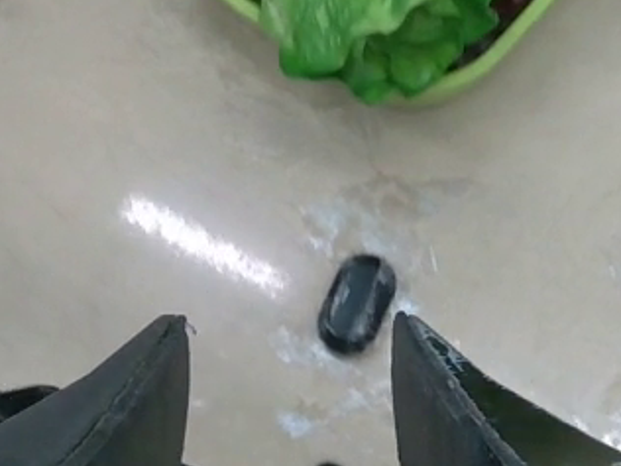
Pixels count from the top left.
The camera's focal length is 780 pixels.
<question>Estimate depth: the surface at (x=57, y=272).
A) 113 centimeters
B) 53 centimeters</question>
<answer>B</answer>
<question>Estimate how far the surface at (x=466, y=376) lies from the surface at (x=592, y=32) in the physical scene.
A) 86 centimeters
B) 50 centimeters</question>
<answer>B</answer>
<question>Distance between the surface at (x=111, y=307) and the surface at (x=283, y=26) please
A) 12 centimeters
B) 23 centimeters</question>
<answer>B</answer>
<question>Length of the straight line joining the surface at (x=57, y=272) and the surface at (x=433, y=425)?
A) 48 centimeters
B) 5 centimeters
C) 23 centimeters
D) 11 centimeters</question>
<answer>A</answer>
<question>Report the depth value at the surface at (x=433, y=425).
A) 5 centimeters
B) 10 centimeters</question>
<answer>B</answer>
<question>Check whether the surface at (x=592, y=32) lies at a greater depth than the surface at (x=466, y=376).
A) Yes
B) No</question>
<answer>A</answer>
